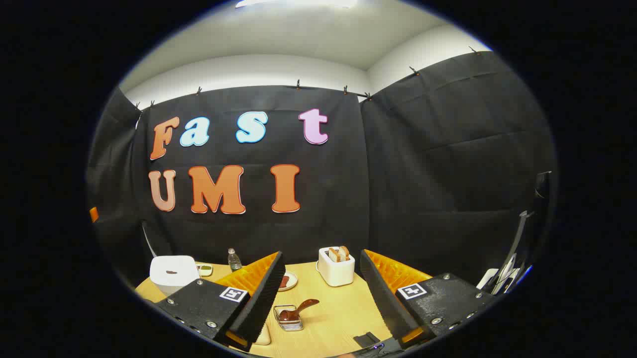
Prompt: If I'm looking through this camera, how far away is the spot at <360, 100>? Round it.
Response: 117 cm, roughly.

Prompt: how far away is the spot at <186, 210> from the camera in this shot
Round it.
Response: The camera is 70 cm from the spot at <186, 210>.

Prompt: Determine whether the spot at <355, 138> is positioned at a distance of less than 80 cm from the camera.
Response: No.

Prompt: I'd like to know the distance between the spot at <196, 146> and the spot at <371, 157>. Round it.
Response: The distance is about 116 cm.

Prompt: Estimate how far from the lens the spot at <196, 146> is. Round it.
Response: Maybe 73 cm.

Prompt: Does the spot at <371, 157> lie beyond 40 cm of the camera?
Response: Yes.

